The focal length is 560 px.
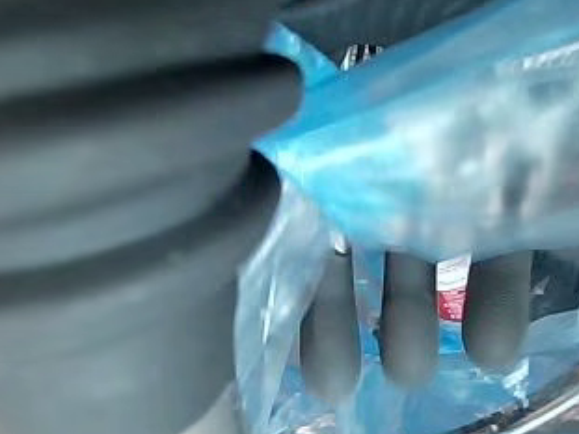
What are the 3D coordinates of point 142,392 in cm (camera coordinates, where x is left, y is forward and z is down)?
(1.8, 7.2, 2.1)

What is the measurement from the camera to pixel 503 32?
3.08 inches

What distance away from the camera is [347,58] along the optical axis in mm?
97

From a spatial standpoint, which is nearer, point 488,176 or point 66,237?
point 66,237

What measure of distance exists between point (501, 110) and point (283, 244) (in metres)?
0.06

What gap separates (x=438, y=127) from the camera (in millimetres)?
102

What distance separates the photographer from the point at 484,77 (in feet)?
0.28

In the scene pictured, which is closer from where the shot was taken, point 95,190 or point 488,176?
point 95,190

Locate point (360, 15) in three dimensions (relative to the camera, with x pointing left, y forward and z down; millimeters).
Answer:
(-10, 79, -28)

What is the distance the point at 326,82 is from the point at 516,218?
51mm

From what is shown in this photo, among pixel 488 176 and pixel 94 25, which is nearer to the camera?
pixel 94 25

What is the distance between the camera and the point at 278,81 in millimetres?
69

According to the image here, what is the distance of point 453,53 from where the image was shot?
0.09 m

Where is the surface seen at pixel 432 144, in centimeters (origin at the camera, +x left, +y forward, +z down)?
(-2.7, 10.5, -1.4)

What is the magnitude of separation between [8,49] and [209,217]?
0.03 m

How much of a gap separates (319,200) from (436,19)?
0.05 meters

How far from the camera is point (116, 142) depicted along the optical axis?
5.4 centimetres

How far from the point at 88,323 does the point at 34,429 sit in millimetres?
17

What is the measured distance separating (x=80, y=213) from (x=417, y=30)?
0.06 metres

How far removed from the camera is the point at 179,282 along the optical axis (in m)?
0.07

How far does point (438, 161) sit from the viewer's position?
10.8 cm
